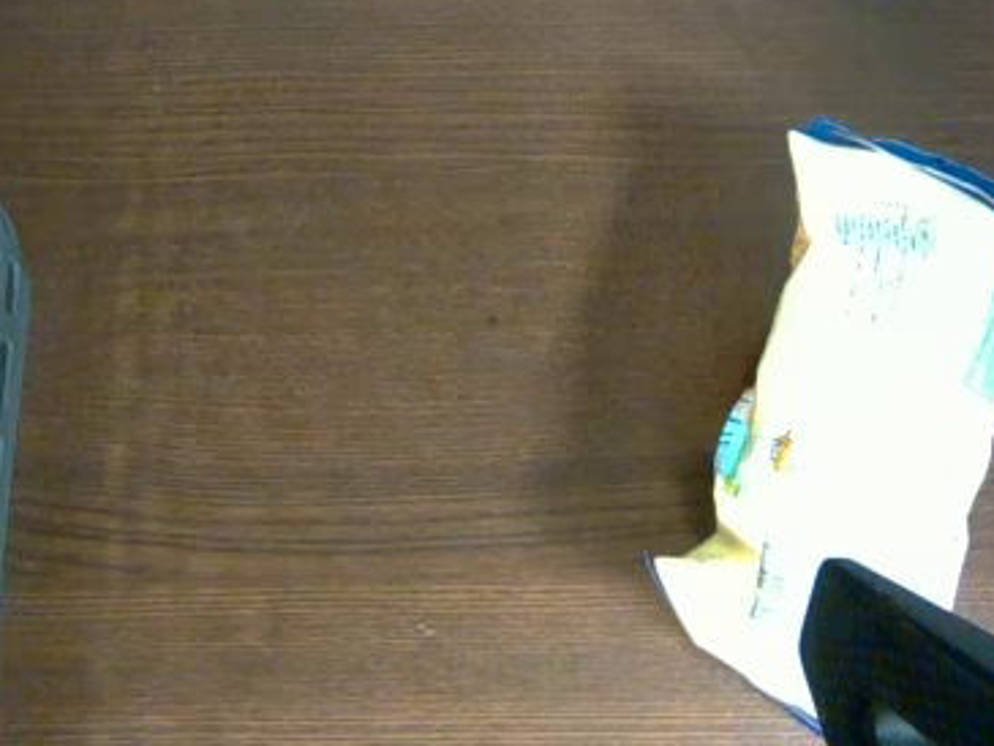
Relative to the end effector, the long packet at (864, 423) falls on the right.
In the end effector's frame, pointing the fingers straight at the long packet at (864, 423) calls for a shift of 0.174 m right and 0.104 m down.
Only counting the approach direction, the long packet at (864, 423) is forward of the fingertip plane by 0.191 m.
